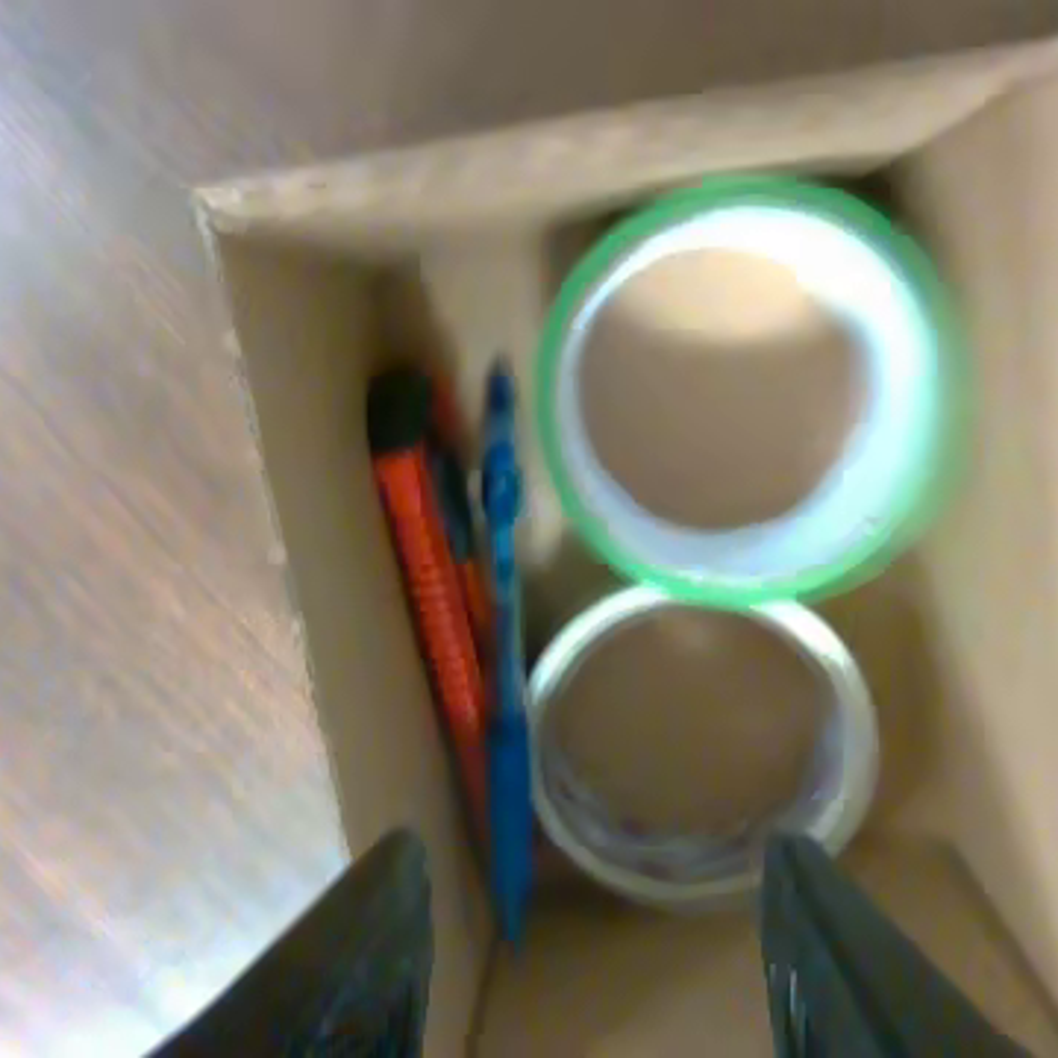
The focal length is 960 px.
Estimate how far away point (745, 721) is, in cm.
27.1
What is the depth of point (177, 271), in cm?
24.9
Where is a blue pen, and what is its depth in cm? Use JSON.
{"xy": [501, 483], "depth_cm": 25.1}
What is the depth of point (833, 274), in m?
0.237
